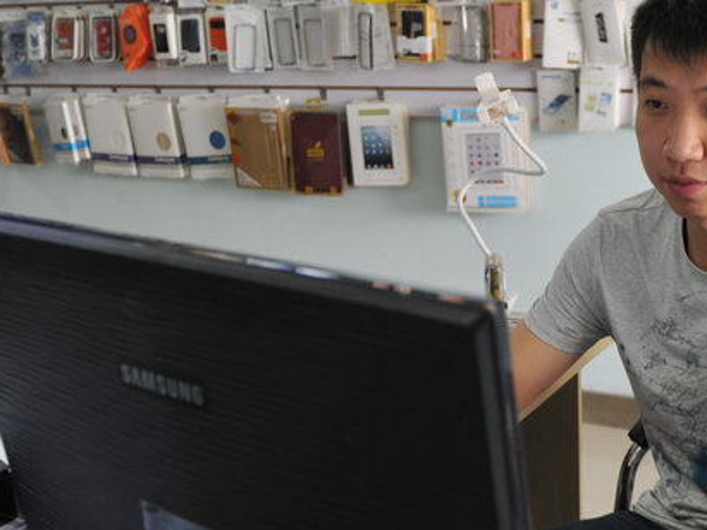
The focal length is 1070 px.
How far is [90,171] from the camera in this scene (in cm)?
450

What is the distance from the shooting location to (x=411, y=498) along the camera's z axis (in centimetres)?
67

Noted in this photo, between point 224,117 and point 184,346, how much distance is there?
334 cm

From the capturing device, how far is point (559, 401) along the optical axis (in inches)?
95.0

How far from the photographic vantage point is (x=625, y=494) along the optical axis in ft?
6.10

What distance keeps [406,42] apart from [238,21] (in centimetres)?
68

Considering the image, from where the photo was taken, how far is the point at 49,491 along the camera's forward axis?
974 mm

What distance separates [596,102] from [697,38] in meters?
1.88

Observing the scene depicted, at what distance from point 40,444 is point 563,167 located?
2719 mm

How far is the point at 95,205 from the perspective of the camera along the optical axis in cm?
455

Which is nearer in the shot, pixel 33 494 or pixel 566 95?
pixel 33 494

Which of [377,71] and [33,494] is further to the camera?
[377,71]

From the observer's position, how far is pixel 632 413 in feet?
11.7

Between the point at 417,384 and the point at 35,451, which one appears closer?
the point at 417,384

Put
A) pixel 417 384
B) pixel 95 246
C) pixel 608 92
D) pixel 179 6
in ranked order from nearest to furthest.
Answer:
pixel 417 384, pixel 95 246, pixel 608 92, pixel 179 6

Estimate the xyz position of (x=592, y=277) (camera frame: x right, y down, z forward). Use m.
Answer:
(0.38, 0.02, 1.69)

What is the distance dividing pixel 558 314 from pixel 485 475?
1.13 m

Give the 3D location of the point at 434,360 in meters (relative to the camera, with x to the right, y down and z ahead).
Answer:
(0.05, 0.05, 0.61)

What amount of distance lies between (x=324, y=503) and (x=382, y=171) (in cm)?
303

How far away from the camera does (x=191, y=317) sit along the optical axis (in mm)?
719

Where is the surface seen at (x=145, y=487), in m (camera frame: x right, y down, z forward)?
(-0.16, 0.17, 0.84)

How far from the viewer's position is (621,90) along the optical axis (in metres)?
3.26

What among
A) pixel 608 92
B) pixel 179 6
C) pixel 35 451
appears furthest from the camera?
pixel 179 6
